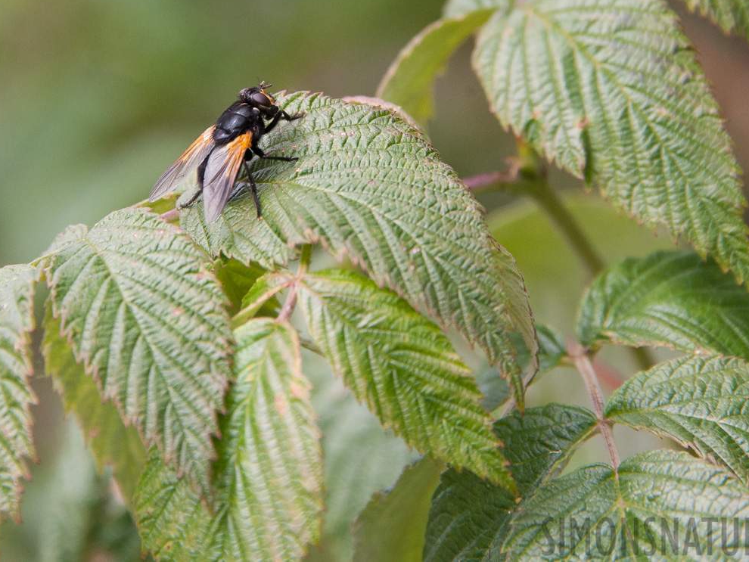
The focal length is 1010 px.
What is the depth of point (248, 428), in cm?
7.5
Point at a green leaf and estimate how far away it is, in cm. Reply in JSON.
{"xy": [386, 218], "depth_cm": 8.1}
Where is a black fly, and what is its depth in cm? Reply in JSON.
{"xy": [227, 152], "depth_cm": 9.6}
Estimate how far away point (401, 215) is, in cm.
8.1
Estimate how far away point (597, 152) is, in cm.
9.4
